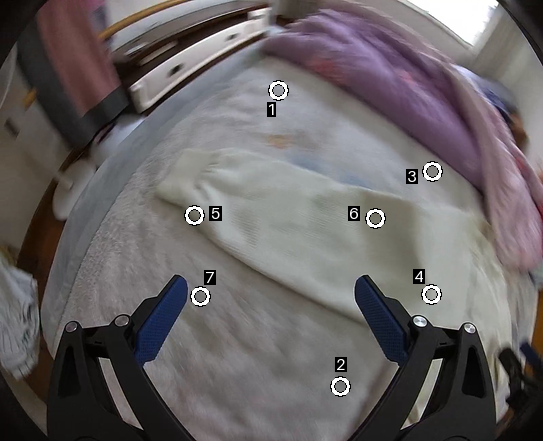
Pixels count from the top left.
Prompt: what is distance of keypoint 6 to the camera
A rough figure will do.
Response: 32 cm.

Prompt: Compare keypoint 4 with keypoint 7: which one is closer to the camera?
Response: Keypoint 7.

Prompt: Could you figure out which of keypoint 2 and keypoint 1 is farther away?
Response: Keypoint 1.

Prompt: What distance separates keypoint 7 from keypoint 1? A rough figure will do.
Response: 42 cm.

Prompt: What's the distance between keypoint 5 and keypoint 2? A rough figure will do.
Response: 34 cm.

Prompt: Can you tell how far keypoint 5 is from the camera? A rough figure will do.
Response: 28 cm.

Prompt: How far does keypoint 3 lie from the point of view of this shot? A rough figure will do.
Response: 41 cm.

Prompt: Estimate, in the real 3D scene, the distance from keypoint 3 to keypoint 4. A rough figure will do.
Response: 31 cm.

